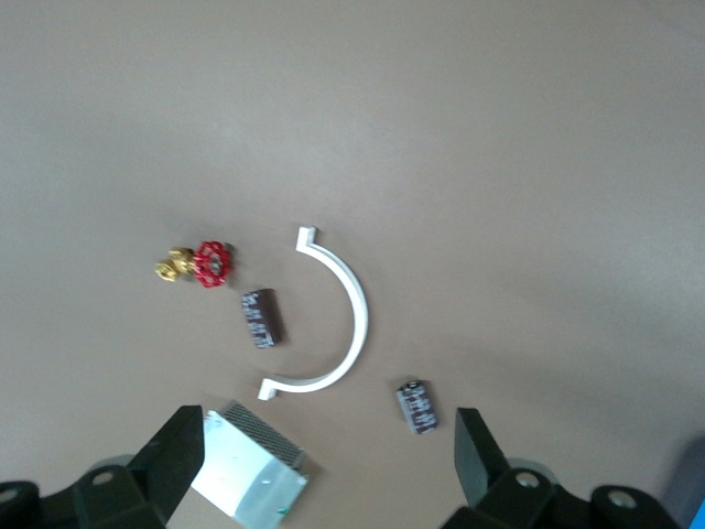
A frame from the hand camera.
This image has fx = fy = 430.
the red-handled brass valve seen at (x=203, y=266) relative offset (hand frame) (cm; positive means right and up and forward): -15.0, 4.1, 28.5
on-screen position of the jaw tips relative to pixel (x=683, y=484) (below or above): above
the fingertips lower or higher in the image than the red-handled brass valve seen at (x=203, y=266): lower
